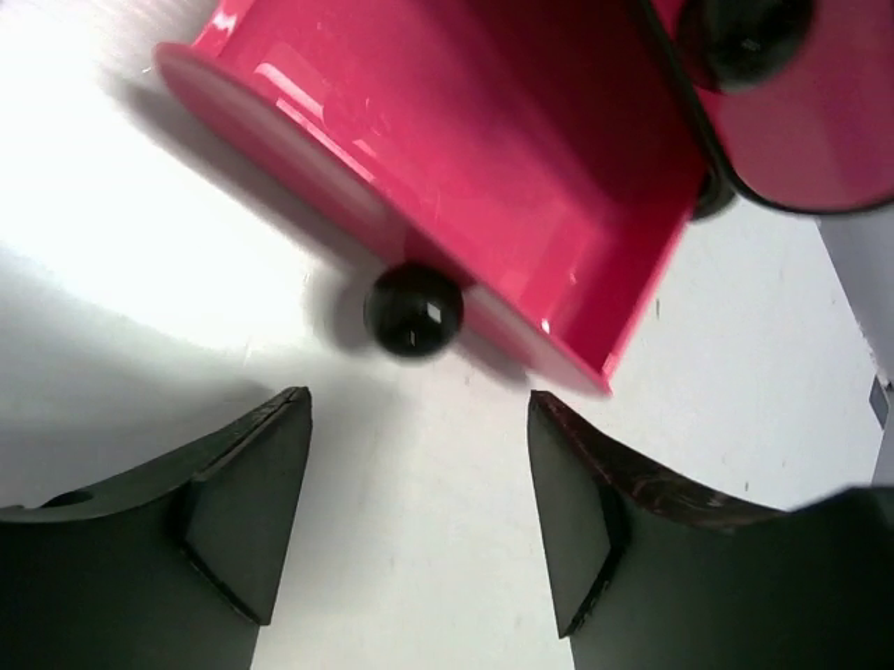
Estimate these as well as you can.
> How big is the gap between the gripper tips and the black knob near (414, 306)? Use mm. Answer in JSON.
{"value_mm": 27}
